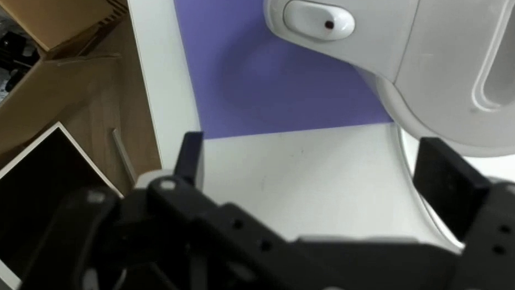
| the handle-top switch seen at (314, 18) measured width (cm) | 1.8 |
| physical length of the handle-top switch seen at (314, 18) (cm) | 3.8 |
